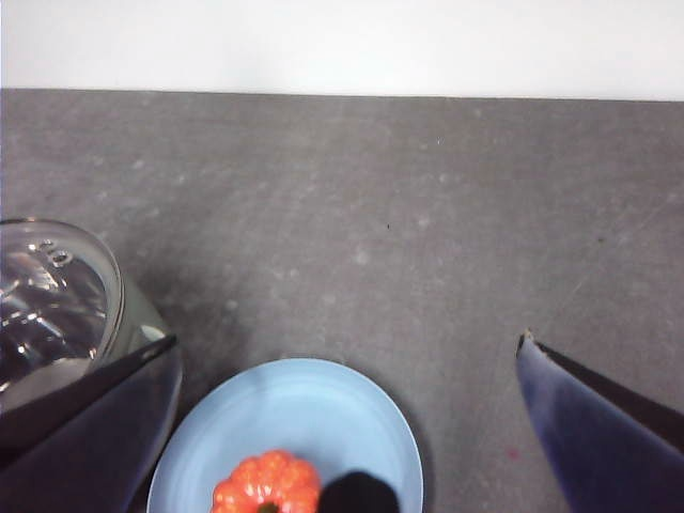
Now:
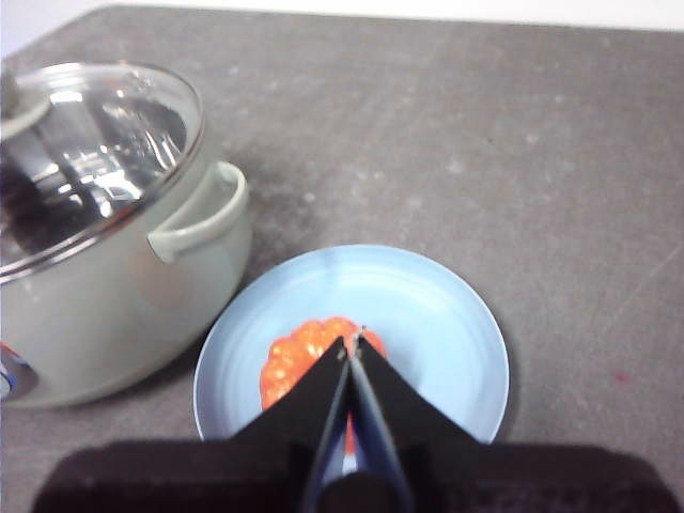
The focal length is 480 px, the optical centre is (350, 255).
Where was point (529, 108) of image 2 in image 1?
[419, 189]
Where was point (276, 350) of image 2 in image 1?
[219, 496]
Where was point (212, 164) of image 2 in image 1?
[137, 328]
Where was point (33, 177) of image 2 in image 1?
out of view
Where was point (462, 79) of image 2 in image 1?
[358, 162]
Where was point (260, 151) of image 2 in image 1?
[177, 257]
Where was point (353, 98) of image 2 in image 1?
[260, 190]
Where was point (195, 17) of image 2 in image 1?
[89, 102]
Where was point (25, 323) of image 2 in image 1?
out of view
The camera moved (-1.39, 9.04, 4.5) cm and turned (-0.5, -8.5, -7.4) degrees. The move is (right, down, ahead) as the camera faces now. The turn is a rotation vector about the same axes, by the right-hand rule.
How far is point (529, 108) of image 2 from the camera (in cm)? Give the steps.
In image 1: (419, 189)
Lens distortion: small
With the camera's turn undone = (419, 189) rotated by (0.5, 8.5, 7.4) degrees = (502, 197)
Parallax in y = 197 − 108 = 89 px
Pixels from centre = 197 − 255 = -58 px
Depth = (focal length × move down − pixels from centre × move ahead) / parallax = (480 × 9.04 − (-58) × 4.5) / 89 = (4339.2 − (-261)) / 89 = 4600.2 / 89 = 51.7 cm
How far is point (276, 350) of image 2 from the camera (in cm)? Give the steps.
In image 1: (219, 496)
Lens distortion: small
With the camera's turn undone = (219, 496) rotated by (0.5, 8.5, 7.4) degrees = (265, 469)
Parallax in y = 469 − 350 = 119 px
Pixels from centre = 469 − 255 = 214 px
Depth = (focal length × move down − pixels from centre × move ahead) / parallax = (480 × 9.04 − 214 × 4.5) / 119 = (4339.2 − 963) / 119 = 3376.2 / 119 = 28.4 cm
